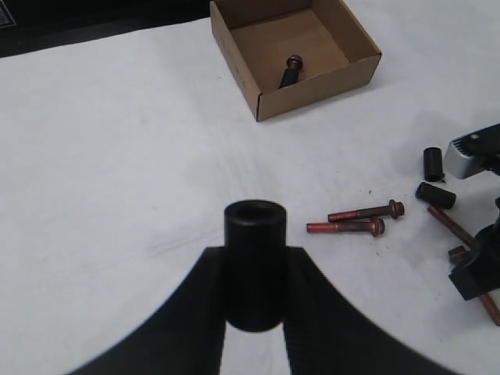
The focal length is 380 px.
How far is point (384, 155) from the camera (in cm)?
41.1
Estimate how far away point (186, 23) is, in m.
0.495
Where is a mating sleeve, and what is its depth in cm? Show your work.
Location: (255, 272)
Edge pixels: (255, 200), (255, 332)
Size in the image = 332 - 200 = 132 px
Real size ≈ 3.7 cm
Distance = focal length × real size / size in the image = 380 × 3.7 / 132 = 10.7 cm
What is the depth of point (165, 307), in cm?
8.2
